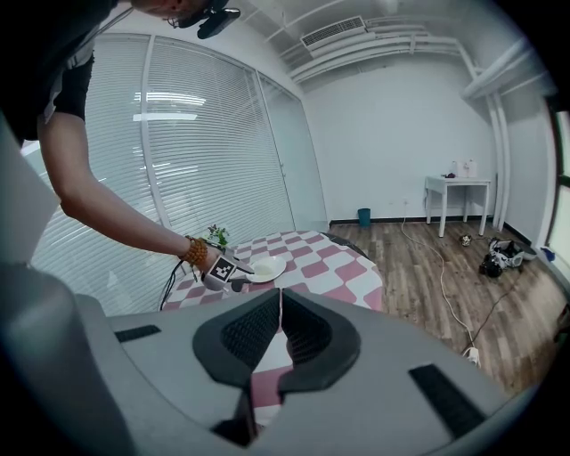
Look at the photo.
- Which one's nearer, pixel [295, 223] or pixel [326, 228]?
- Pixel [295, 223] is nearer.
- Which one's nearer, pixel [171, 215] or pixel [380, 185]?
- Pixel [171, 215] is nearer.
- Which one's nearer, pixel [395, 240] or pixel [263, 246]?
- Pixel [263, 246] is nearer.
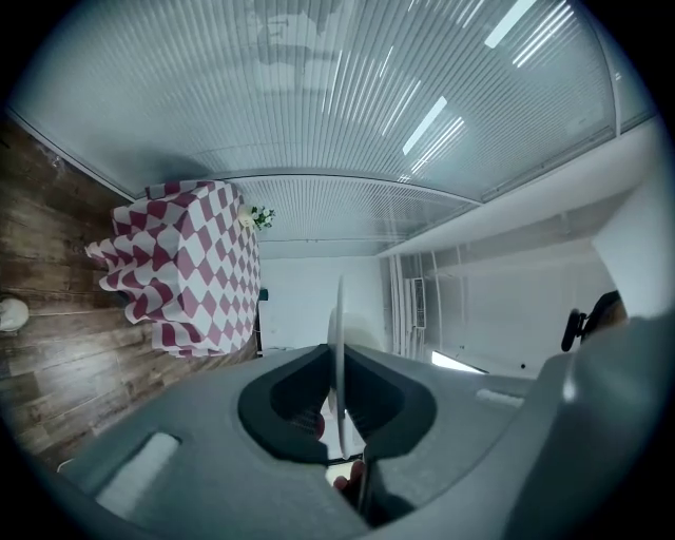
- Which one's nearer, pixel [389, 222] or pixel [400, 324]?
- Pixel [389, 222] is nearer.
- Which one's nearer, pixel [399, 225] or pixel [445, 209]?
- Pixel [445, 209] is nearer.
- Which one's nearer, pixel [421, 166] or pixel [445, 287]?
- Pixel [421, 166] is nearer.
